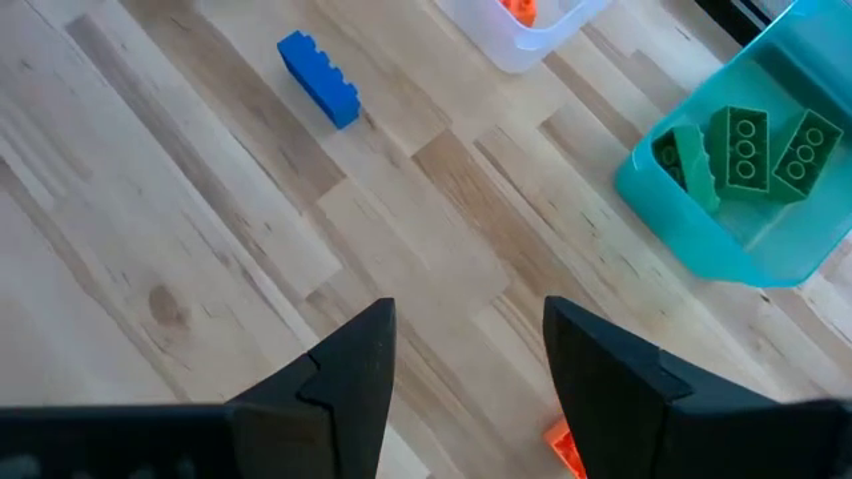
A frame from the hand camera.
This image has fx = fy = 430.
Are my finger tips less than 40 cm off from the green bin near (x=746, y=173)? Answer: yes
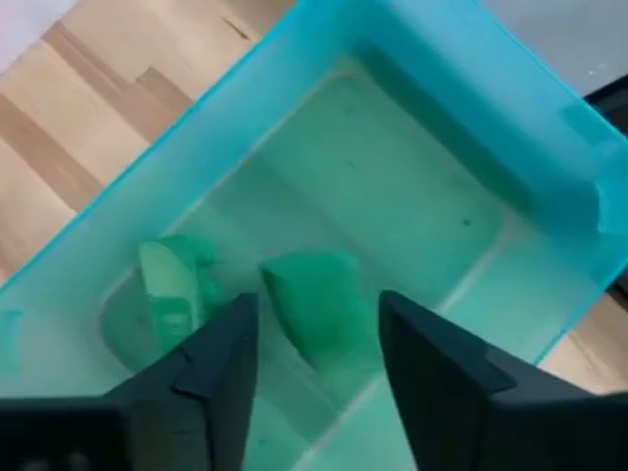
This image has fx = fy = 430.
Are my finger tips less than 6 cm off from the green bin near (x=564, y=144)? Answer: no
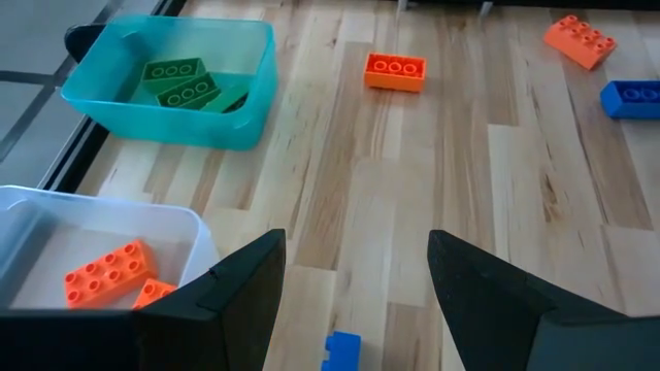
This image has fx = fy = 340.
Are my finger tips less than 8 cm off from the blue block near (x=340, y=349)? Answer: no
